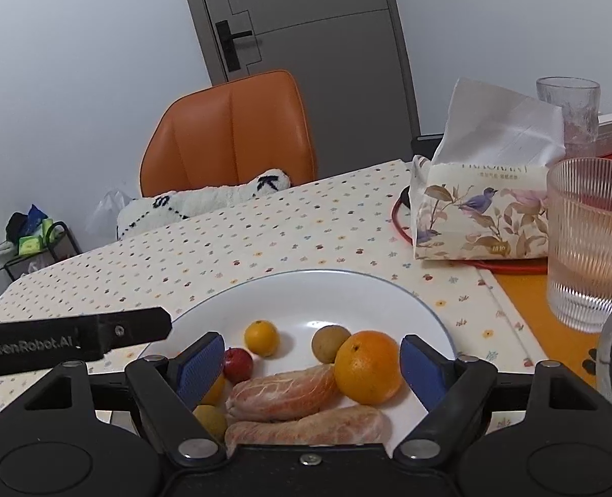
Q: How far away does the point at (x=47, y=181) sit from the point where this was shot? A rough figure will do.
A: The camera is 1.64 m from the point at (x=47, y=181).
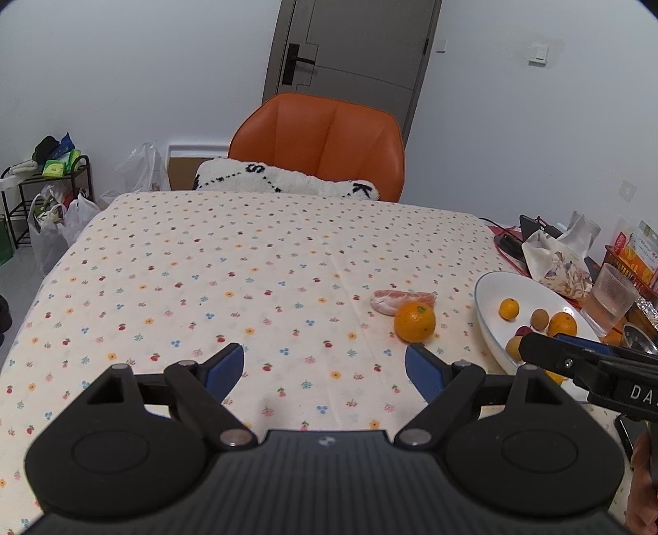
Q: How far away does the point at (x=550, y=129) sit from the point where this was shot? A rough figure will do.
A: The camera is 0.79 m from the point at (x=550, y=129).
